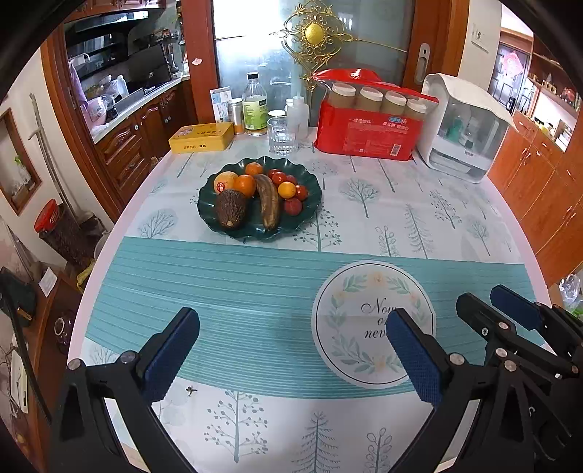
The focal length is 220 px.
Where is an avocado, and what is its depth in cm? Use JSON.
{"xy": [229, 206], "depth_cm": 35.5}
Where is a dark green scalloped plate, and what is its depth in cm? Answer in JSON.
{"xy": [254, 229], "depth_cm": 39.0}
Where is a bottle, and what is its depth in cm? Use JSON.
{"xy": [254, 96], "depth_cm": 52.3}
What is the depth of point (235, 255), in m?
0.365
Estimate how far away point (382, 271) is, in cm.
35.0
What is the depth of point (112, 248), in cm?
36.8
